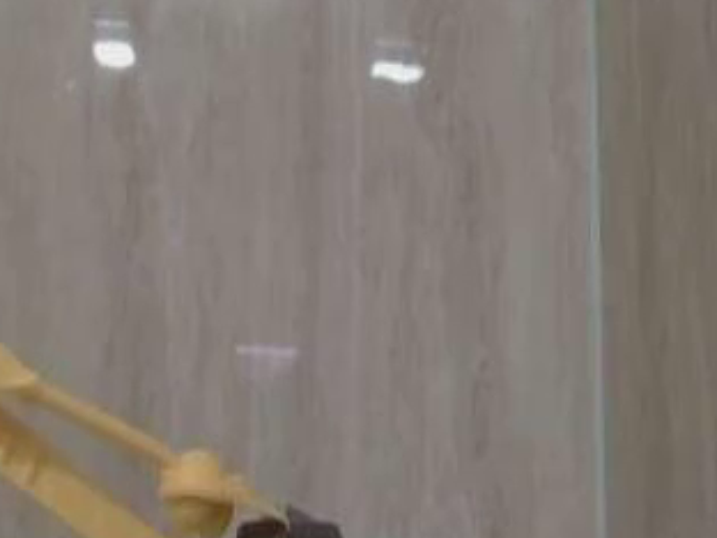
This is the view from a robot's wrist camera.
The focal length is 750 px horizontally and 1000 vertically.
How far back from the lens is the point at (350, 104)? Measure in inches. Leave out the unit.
17.8
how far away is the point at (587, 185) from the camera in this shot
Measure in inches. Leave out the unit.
17.9
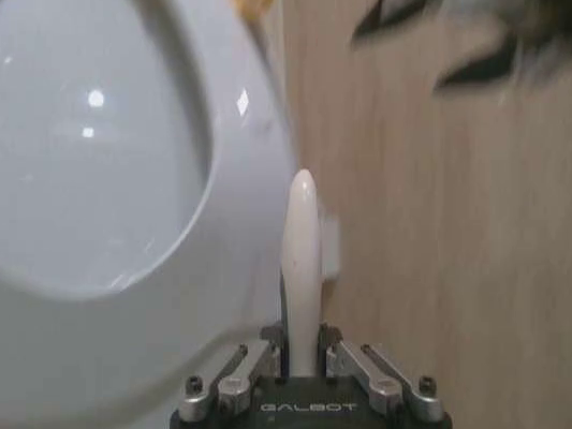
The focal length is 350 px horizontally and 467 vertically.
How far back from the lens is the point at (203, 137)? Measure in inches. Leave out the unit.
13.8
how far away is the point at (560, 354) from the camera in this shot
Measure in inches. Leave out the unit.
15.9
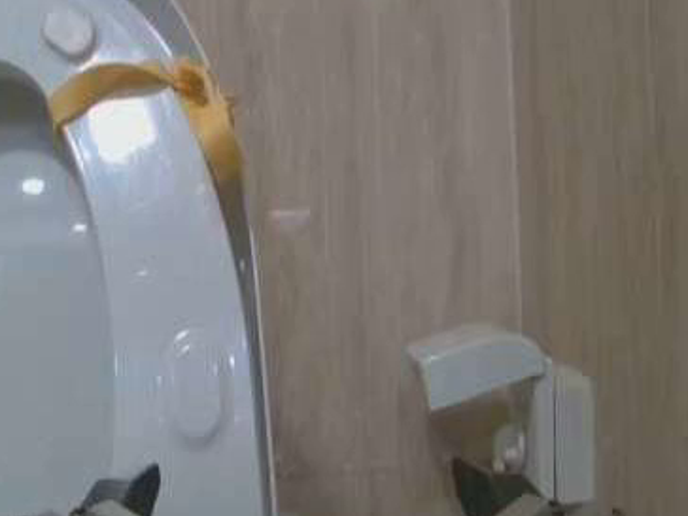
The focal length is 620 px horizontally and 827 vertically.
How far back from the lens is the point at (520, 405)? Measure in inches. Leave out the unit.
24.3
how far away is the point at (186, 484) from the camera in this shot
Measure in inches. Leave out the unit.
11.3
